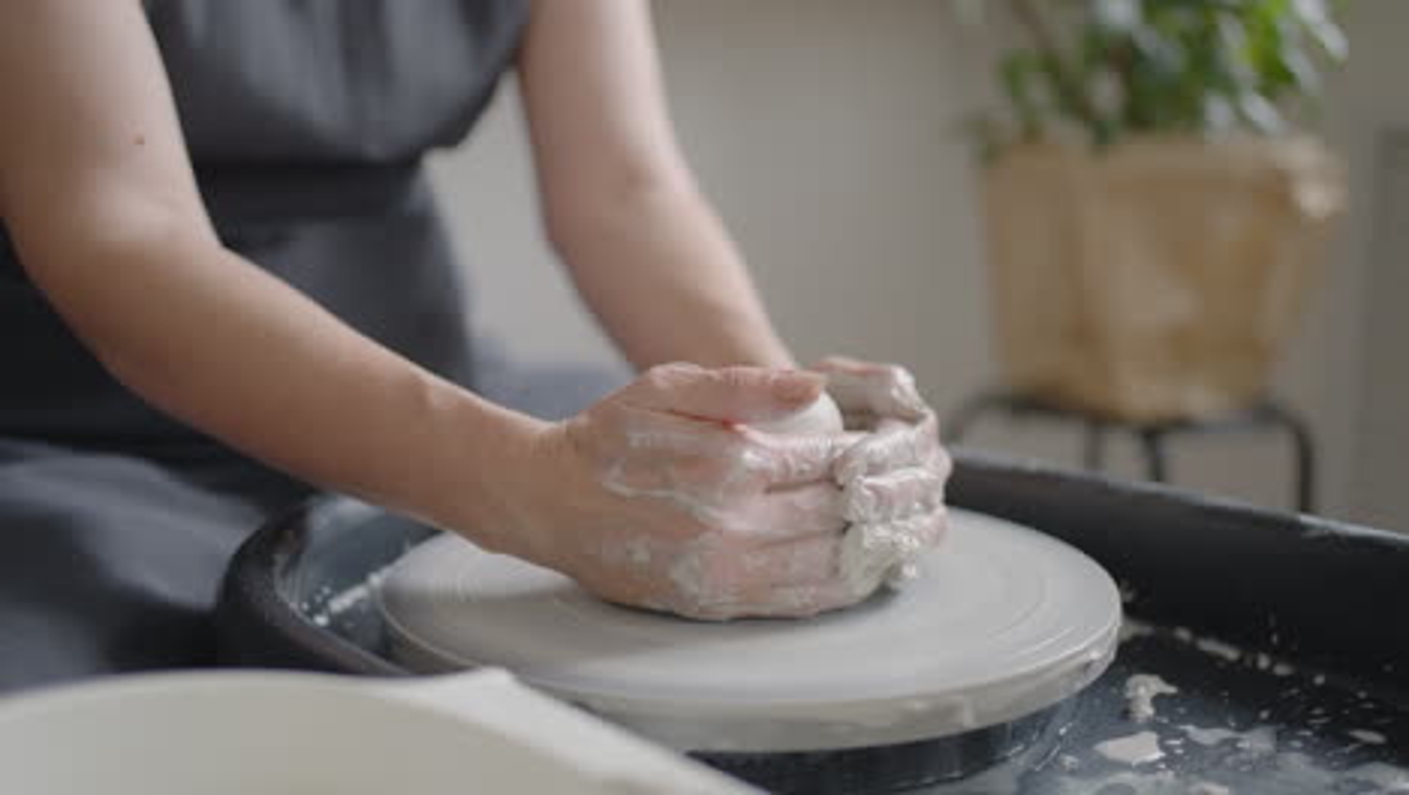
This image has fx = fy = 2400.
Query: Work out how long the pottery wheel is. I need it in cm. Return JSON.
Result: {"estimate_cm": 29}
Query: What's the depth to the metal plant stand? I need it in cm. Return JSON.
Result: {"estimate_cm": 218}
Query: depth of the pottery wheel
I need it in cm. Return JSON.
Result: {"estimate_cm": 93}
